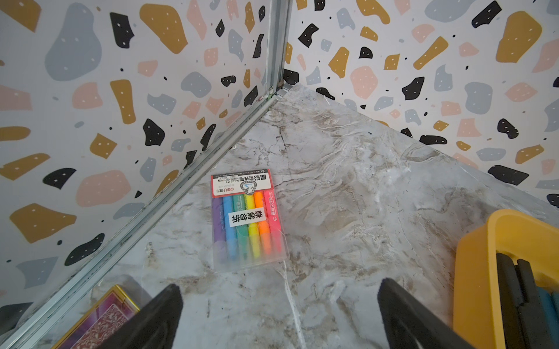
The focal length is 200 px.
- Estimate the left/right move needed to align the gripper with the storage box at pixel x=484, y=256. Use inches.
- right by 9.4 inches
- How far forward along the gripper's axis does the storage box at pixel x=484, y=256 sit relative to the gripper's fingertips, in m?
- approximately 0.101 meters
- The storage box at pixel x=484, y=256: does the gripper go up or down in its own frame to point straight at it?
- down
